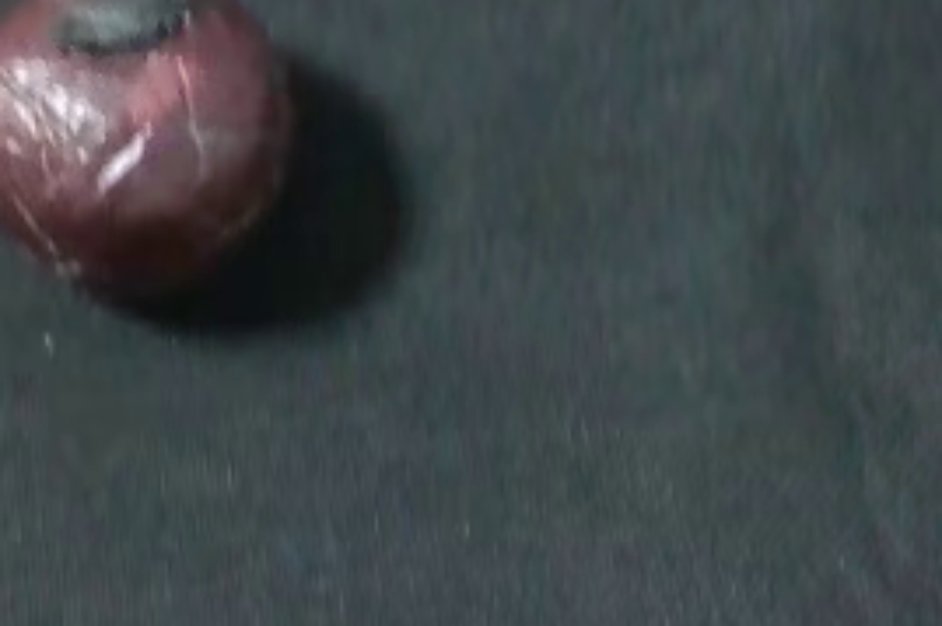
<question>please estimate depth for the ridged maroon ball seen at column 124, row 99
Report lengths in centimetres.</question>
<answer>Approx. 35.4 centimetres.</answer>
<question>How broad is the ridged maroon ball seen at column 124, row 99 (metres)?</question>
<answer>Approx. 0.055 metres.</answer>
